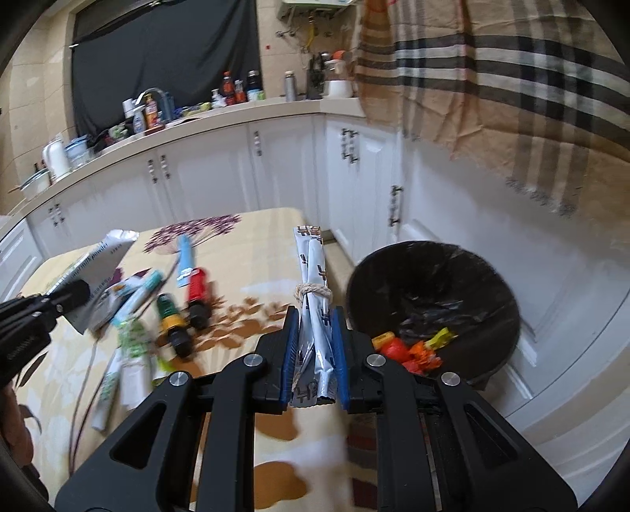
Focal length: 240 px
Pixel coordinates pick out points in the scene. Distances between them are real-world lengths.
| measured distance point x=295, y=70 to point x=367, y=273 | 1495 millimeters |
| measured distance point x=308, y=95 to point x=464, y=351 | 1506 millimeters |
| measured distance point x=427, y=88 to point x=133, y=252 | 574 millimeters |
